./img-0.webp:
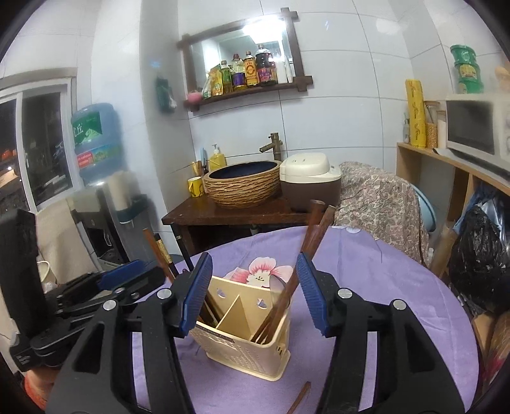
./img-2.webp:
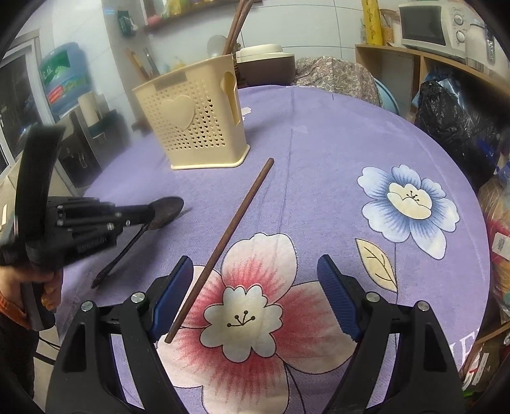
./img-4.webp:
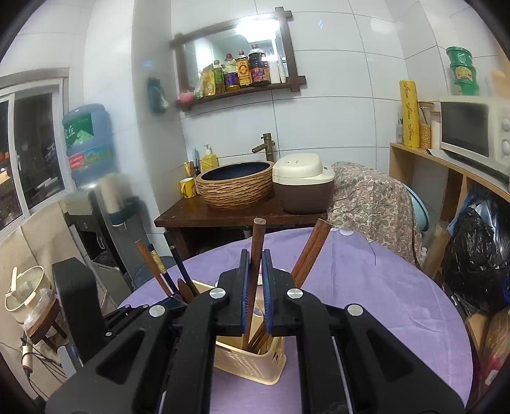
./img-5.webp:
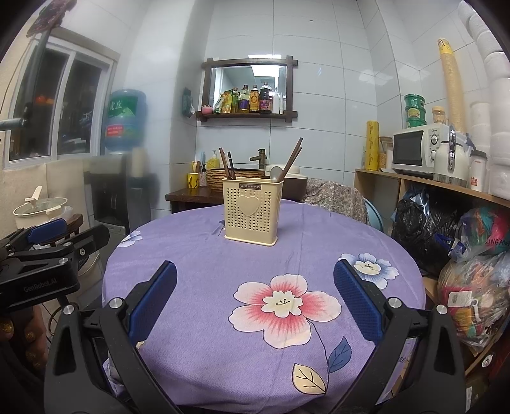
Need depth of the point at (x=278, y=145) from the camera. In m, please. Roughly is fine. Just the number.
1.42
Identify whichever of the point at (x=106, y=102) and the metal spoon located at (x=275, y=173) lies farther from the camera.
point at (x=106, y=102)
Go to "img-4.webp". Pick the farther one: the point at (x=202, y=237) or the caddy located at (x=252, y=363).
point at (x=202, y=237)
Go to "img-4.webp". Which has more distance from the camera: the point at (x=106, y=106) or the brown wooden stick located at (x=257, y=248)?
point at (x=106, y=106)
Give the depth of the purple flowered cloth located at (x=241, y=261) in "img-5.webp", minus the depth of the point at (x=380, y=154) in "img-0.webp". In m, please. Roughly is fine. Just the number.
-0.57
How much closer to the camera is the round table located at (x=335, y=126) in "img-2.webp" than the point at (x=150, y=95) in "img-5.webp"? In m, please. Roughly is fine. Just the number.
0.71
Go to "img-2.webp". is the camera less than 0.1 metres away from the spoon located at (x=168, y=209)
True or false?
False
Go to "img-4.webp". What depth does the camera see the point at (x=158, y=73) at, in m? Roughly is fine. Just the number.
0.83
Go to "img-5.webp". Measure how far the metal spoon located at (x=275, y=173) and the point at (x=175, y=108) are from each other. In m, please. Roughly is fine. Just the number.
0.99
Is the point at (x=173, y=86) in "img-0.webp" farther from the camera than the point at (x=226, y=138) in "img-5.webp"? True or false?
False
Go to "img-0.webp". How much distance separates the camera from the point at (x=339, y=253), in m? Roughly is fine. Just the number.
0.44
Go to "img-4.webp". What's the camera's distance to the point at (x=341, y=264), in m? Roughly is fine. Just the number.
0.42
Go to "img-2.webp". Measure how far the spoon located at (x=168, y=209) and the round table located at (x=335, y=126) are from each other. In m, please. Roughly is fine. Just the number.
0.30
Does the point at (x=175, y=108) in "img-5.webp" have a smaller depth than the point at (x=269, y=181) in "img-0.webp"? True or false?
False
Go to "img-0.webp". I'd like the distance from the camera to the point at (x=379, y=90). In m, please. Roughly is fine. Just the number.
0.81
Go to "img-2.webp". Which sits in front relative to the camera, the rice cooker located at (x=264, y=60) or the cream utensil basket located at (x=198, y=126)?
cream utensil basket
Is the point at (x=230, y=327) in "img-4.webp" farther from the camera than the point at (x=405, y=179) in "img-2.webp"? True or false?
False
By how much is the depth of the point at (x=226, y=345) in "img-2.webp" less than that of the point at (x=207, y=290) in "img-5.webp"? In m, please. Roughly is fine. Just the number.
0.18
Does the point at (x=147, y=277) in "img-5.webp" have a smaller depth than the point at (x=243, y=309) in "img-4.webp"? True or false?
False
